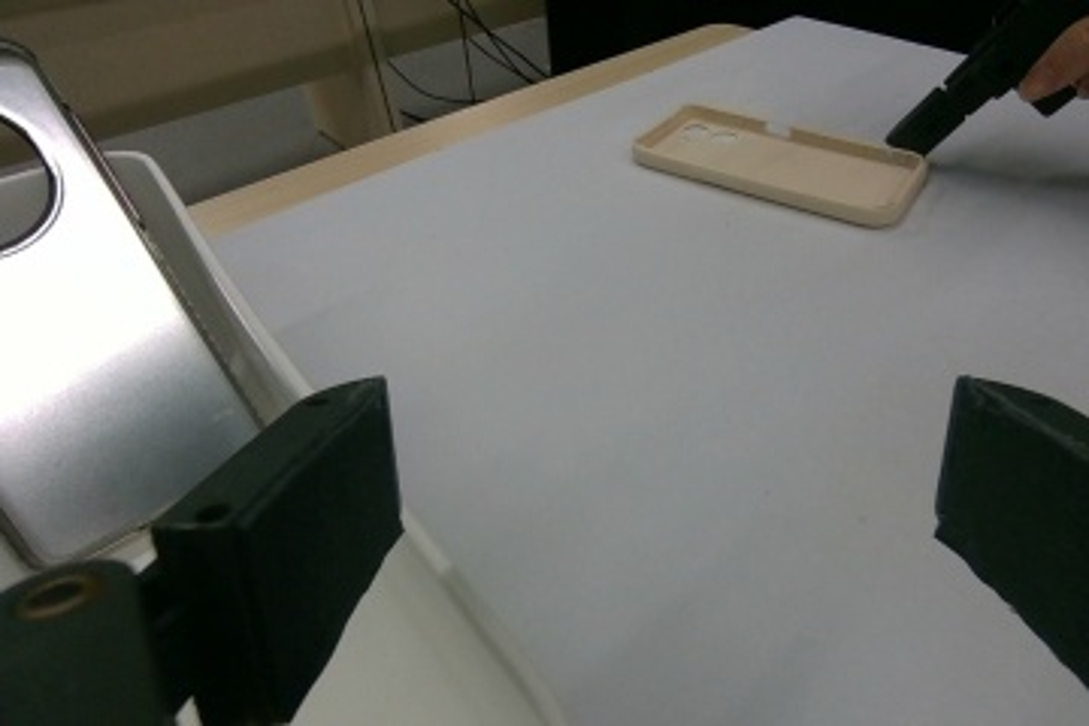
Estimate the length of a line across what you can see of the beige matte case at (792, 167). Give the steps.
Physical span ≈ 17.0 cm
Edges: (647, 135), (915, 195)
Span in the image = √((915 - 647)² + (195 - 135)²) = 275 px
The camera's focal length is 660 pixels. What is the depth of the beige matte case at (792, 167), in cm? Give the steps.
Depth = focal length × physical span / span in the image = 660 × 17.0 / 275 = 40.8 cm
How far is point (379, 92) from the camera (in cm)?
161.5
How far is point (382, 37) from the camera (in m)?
1.547
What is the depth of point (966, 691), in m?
0.183
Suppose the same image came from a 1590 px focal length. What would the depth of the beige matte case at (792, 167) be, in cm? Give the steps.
Depth = focal length × physical span / span in the image = 1590 × 17.0 / 275 = 98.3 cm
